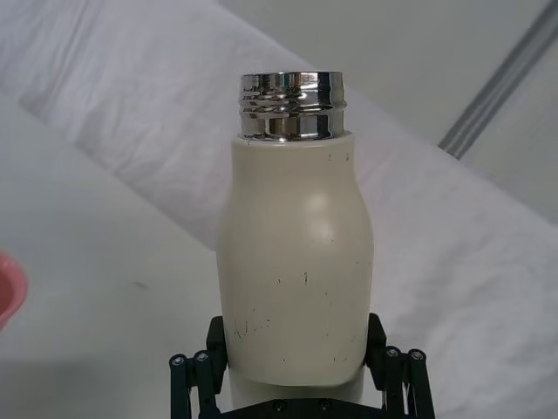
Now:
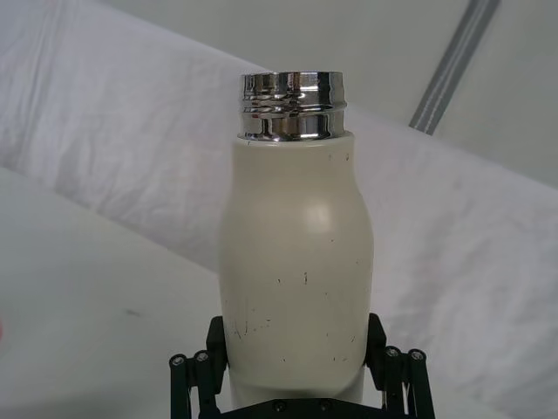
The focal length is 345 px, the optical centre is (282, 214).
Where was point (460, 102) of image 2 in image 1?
[495, 133]
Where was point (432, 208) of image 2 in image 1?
[448, 235]
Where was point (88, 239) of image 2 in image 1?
[103, 202]
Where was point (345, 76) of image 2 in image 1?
[384, 85]
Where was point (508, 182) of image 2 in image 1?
[531, 225]
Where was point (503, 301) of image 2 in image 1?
[500, 341]
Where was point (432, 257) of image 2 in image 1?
[439, 284]
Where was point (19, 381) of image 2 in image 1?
[23, 338]
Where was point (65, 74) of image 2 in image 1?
[107, 31]
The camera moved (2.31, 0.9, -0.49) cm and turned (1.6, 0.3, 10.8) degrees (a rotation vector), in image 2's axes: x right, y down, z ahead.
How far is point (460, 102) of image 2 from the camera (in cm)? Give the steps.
Same point in image 1: (495, 133)
Lens distortion: small
With the camera's turn undone = (495, 133) rotated by (-1.6, -0.3, -10.8) degrees = (473, 105)
Disparity in x = 473 - 460 = 13 px
Pixels from centre = 473 - 282 = 191 px
Depth = (focal length * move right - pixels from centre * move ahead) / disparity = (345 * 2.31 - 191 * (-0.49)) / 13 = (796.95 - (-93.59)) / 13 = 890.54 / 13 = 68.5 cm
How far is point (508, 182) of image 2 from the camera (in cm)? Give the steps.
Same point in image 1: (531, 225)
Lens distortion: small
With the camera's turn undone = (531, 225) rotated by (-1.6, -0.3, -10.8) degrees = (527, 188)
Disparity in x = 527 - 508 = 19 px
Pixels from centre = 527 - 282 = 245 px
Depth = (focal length * move right - pixels from centre * move ahead) / disparity = (345 * 2.31 - 245 * (-0.49)) / 19 = (796.95 - (-120.05)) / 19 = 917 / 19 = 48.3 cm
